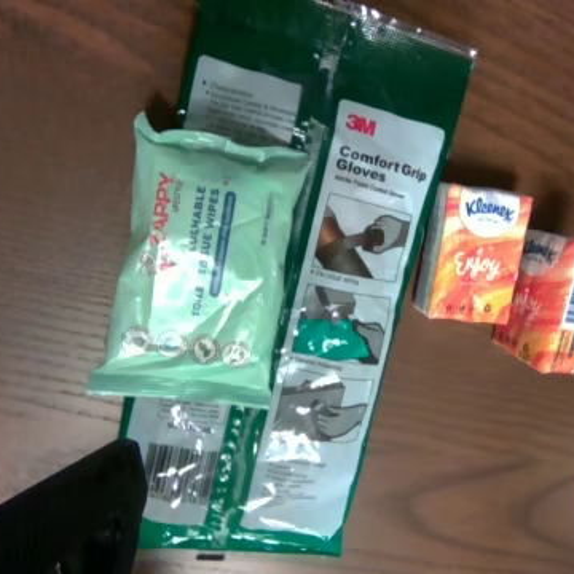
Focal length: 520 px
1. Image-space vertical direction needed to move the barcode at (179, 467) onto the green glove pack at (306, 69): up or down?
up
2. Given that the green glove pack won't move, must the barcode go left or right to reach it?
right
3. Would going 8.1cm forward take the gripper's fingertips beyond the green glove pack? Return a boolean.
false
